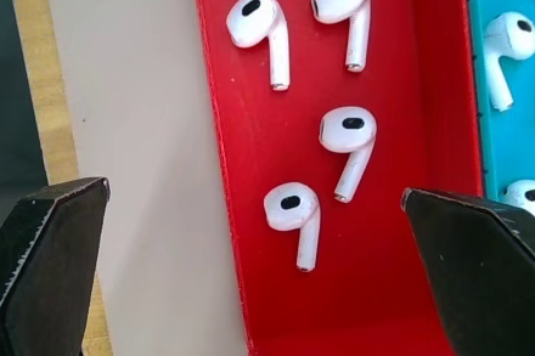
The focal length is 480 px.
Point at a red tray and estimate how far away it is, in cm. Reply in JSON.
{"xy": [355, 321], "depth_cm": 16.7}
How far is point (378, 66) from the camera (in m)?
0.16
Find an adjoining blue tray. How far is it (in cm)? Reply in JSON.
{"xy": [514, 145], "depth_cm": 16.6}
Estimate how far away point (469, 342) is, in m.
0.08
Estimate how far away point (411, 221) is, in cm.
10.1
